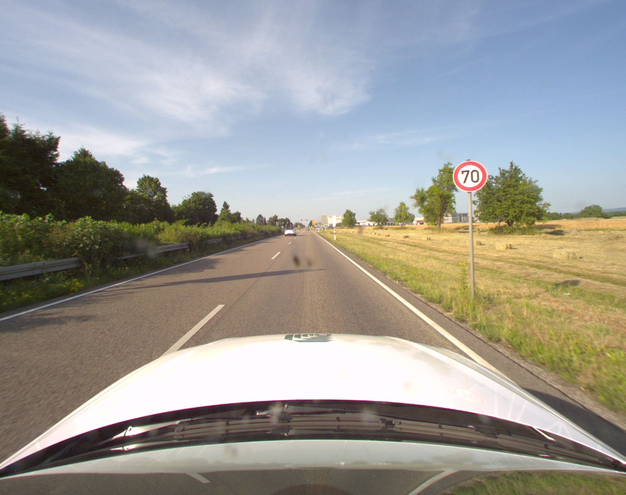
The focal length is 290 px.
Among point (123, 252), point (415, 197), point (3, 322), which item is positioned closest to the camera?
point (3, 322)

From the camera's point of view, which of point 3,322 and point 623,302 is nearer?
point 3,322

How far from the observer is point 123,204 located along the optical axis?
39375mm

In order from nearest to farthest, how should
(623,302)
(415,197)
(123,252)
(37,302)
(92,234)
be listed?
1. (37,302)
2. (623,302)
3. (92,234)
4. (123,252)
5. (415,197)

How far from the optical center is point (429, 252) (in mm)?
18853

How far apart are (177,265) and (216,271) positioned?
116 inches

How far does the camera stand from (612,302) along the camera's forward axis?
6.76 metres

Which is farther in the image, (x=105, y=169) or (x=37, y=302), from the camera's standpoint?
(x=105, y=169)

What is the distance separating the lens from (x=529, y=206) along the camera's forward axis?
28.0m

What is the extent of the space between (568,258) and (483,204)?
64.1 feet

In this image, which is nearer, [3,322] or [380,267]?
[3,322]

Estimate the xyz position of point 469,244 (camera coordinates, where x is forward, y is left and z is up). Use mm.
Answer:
(22511, -12016, 299)

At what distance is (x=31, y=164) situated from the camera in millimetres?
28039

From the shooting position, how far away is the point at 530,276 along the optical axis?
32.4 ft

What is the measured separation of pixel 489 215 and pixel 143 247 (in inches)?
1245

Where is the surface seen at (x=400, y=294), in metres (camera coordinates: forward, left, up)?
(6.49, -1.91, -1.01)

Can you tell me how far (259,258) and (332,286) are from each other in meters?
7.27

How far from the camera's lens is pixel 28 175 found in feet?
90.1

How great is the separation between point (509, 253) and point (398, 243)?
1109 cm

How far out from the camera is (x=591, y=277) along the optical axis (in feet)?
31.7

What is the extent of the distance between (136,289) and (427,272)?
8.47m

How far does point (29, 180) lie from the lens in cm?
2529

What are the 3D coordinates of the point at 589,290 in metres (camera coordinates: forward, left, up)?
(7.96, -7.32, -1.11)
